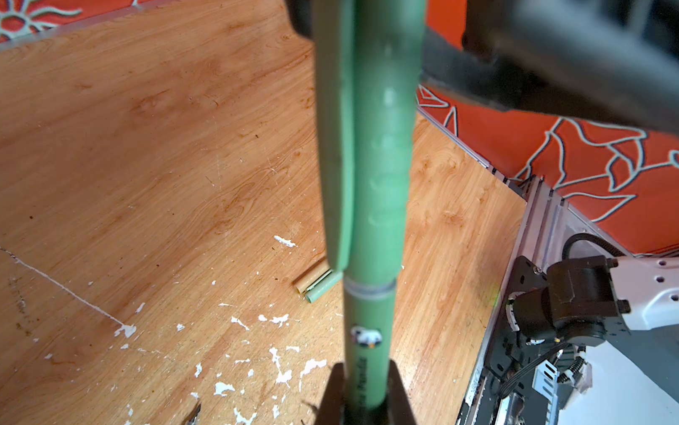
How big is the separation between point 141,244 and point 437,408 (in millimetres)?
387

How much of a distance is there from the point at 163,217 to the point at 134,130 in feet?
0.414

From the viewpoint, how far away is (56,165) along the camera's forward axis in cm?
34.5

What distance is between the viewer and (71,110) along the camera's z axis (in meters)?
0.377

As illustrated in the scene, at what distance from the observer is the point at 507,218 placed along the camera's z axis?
50.4 centimetres

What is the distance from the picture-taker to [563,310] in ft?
1.022

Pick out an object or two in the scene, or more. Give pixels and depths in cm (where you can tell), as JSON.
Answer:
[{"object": "pale green cap", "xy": [321, 286], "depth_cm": 35.0}, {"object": "dark green cap", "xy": [384, 147]}]

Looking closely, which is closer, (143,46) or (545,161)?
(143,46)

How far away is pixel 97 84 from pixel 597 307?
26.16 inches

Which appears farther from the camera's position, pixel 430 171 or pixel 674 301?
pixel 430 171

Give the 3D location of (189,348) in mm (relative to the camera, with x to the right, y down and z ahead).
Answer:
(-151, 129, 299)

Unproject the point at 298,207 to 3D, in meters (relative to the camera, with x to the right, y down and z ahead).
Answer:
(-0.055, -0.007, 0.402)

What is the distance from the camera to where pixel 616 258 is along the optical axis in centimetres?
29.6

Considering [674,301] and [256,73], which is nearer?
[674,301]

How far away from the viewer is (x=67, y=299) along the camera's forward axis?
293mm

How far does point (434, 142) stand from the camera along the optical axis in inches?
21.21

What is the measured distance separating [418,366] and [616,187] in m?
0.518

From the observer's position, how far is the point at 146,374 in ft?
0.926
